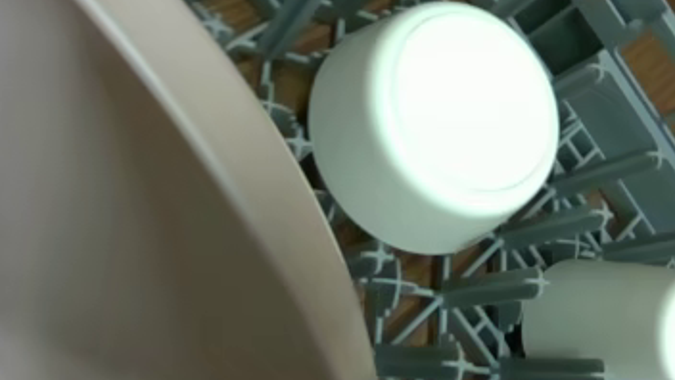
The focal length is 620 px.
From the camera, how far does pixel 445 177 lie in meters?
0.259

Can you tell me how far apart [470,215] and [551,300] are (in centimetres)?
8.4

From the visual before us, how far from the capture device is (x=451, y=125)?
265 millimetres

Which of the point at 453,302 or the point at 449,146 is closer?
the point at 449,146

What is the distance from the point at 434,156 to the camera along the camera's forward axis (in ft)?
0.849

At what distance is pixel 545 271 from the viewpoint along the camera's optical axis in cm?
33.4

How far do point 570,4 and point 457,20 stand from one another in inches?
4.67

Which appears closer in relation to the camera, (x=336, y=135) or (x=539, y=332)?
(x=336, y=135)

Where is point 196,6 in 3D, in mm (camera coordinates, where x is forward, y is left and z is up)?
(318, 70, 92)

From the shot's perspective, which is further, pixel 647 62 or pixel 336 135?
pixel 647 62

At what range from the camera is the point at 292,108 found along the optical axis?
0.322m

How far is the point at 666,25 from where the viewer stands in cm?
32.1

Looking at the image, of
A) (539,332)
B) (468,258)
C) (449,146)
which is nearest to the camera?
(449,146)

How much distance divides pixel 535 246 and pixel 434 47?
0.153 meters

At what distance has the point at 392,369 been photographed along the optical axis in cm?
30.2

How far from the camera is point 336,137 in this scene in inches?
10.63

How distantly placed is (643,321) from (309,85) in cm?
19.7

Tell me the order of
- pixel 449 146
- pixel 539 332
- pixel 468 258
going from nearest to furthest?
pixel 449 146
pixel 539 332
pixel 468 258

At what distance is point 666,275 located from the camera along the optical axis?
0.268 metres

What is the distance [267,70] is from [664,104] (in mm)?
227

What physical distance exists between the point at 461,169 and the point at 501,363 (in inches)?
5.05

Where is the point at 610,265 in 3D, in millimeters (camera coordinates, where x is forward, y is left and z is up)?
(301, -136, -38)

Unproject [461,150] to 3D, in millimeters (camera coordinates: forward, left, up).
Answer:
(265, -53, 17)
